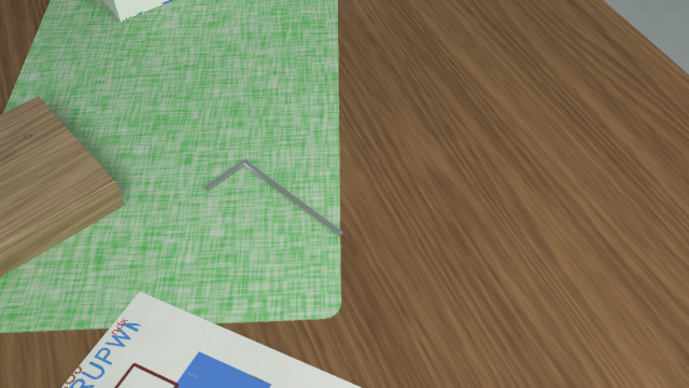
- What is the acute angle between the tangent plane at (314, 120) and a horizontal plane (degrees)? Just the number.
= 0
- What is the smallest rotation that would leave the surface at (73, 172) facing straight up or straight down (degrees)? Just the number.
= 0
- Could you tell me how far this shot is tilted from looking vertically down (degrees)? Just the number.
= 43
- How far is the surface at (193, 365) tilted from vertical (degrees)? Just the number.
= 90
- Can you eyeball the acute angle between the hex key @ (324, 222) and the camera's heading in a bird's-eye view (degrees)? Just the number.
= 41
